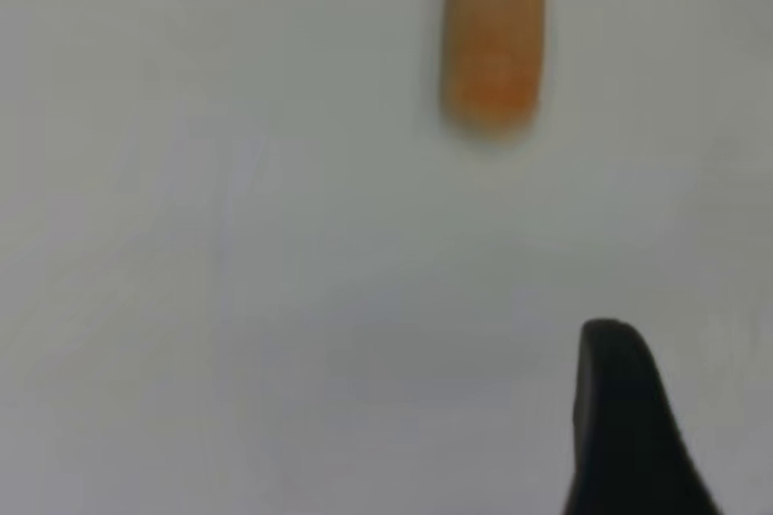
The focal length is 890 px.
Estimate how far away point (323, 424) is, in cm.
45.1
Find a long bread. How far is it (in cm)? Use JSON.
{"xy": [494, 29], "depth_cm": 52.1}
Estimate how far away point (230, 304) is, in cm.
49.0
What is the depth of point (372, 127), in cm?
54.6
